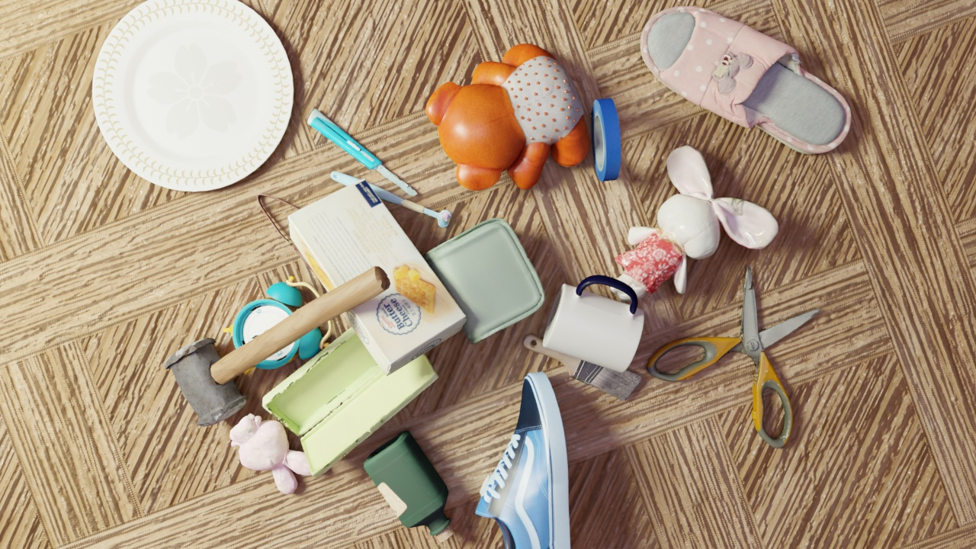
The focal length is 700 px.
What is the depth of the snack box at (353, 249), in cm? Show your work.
Edge pixels: (323, 198), (428, 350)
True size ≈ 21.1 cm
Size in pixels = √((428 − 323)² + (350 − 198)²) = 185 px
Distance = focal length × true size / size in pixels = 700 × 21.1 / 185 = 79.8 cm
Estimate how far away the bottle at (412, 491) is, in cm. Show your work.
Edge pixels: (383, 444), (447, 538)
True size ≈ 13.5 cm
Size in pixels = √((447 − 383)² + (538 − 444)²) = 114 px
Distance = focal length × true size / size in pixels = 700 × 13.5 / 114 = 82.9 cm
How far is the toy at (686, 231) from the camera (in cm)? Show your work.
Edge pixels: (709, 173), (618, 280)
True size ≈ 16.4 cm
Size in pixels = √((709 − 618)² + (280 − 173)²) = 140 px
Distance = focal length × true size / size in pixels = 700 × 16.4 / 140 = 82.0 cm
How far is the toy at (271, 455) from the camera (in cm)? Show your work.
Edge pixels: (234, 426), (297, 488)
True size ≈ 10.6 cm
Size in pixels = √((297 − 234)² + (488 − 426)²) = 88 px
Distance = focal length × true size / size in pixels = 700 × 10.6 / 88 = 84.3 cm
